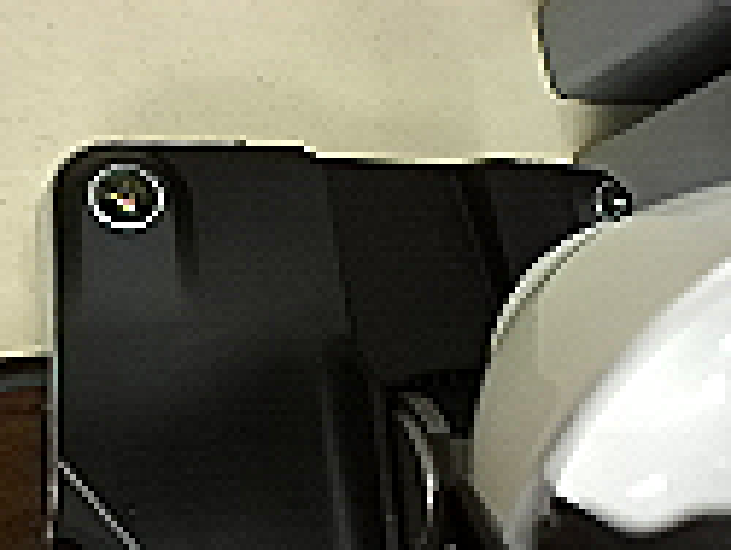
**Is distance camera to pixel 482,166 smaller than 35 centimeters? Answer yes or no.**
No.

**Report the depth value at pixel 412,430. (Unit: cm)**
39.3 centimeters.

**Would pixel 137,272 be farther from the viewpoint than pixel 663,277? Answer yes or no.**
Yes.

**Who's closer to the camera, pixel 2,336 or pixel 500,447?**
Pixel 500,447.

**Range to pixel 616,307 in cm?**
14.1 centimeters.

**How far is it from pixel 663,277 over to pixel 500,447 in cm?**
6.5 centimeters.

